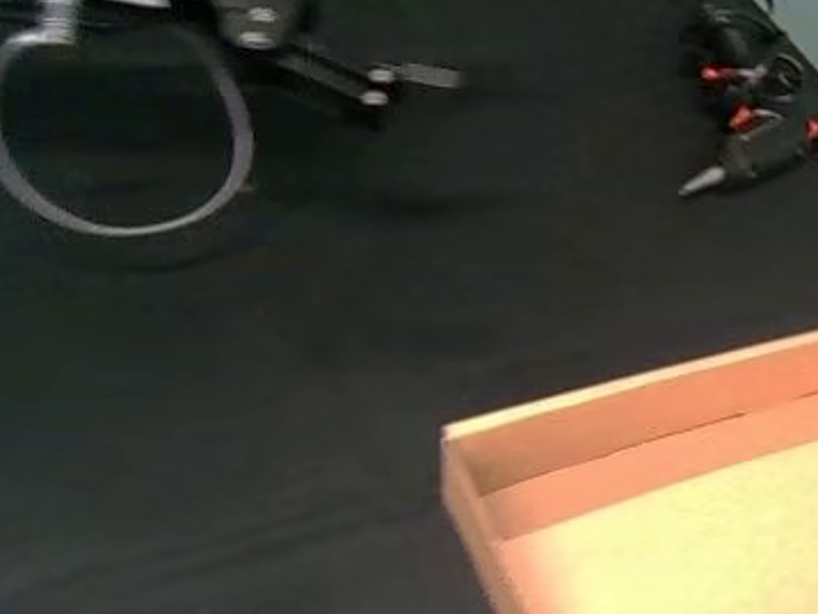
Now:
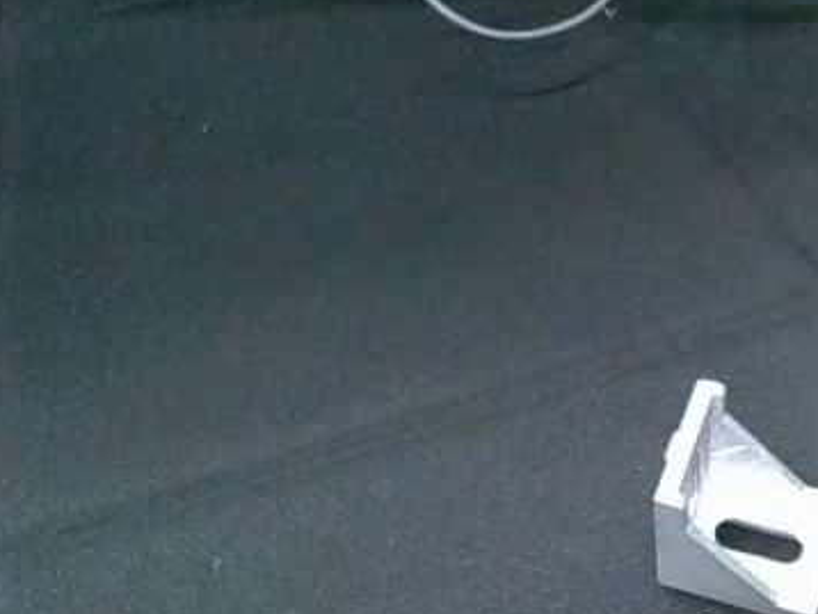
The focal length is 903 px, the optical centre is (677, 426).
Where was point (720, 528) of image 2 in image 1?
out of view
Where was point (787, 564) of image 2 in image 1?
out of view
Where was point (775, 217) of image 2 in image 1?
[354, 422]
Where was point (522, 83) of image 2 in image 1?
[140, 257]
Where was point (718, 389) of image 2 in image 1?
out of view
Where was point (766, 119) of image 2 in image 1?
[372, 317]
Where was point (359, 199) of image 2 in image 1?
out of view
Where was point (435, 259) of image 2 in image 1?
[4, 448]
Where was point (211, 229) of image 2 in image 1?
out of view
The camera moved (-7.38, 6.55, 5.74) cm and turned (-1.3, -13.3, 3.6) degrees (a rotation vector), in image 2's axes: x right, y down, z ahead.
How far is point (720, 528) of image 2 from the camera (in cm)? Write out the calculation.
Same point in image 1: out of view, so can't triangulate
Estimated depth ≈ 22.6 cm
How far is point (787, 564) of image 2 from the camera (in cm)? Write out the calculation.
Same point in image 1: out of view, so can't triangulate
Estimated depth ≈ 21.6 cm
